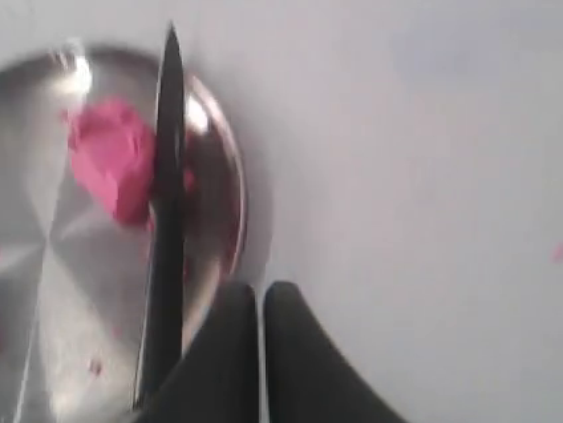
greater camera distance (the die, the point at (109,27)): No die visible.
